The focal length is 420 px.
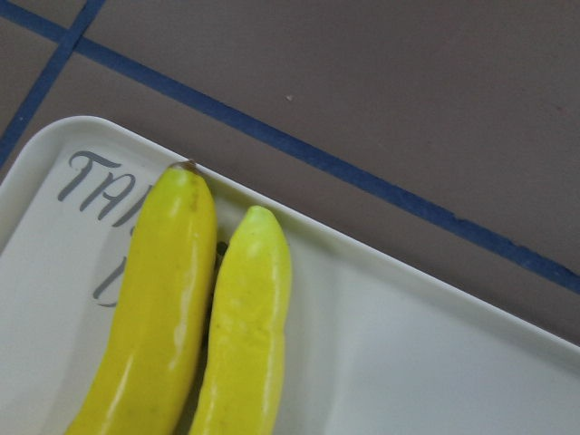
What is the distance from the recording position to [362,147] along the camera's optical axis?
22.3 centimetres

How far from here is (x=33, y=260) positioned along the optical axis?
8.60 inches

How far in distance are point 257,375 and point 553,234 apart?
163mm

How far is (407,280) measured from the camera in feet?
0.687

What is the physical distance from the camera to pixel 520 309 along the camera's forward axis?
209 mm

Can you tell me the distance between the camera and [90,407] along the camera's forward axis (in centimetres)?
17.3

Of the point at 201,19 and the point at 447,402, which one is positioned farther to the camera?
the point at 201,19

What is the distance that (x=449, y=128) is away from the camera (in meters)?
0.223

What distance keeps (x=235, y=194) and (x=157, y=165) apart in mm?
45

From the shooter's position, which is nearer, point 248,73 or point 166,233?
point 166,233

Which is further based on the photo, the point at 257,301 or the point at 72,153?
the point at 72,153

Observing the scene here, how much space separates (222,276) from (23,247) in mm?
114

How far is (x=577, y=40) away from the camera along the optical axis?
227 mm

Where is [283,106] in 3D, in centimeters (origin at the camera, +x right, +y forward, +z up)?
(-0.4, 22.8, 6.1)

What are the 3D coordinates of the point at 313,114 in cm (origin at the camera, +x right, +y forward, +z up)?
(1.2, 22.7, 5.7)

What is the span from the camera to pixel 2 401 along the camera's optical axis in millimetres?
209

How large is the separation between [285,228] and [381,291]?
5.8 centimetres

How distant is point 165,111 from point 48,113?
0.065m

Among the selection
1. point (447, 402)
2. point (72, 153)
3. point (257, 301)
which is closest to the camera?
point (257, 301)

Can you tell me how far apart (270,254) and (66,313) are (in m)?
0.113

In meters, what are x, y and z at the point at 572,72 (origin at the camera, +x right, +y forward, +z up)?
(0.151, 0.225, 0.079)

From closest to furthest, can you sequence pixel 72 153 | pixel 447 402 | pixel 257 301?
1. pixel 257 301
2. pixel 447 402
3. pixel 72 153

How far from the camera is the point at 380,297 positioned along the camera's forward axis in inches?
8.29
